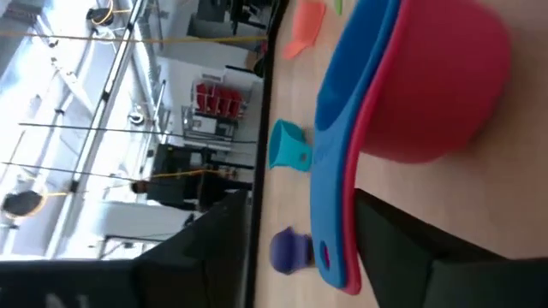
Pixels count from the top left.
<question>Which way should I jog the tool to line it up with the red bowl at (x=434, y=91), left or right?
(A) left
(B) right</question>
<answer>B</answer>
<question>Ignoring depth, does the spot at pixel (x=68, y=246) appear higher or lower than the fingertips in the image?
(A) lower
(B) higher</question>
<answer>A</answer>
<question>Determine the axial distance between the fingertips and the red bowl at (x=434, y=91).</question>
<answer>0.2 in</answer>
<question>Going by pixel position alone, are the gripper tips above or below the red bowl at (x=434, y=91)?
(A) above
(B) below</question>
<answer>B</answer>
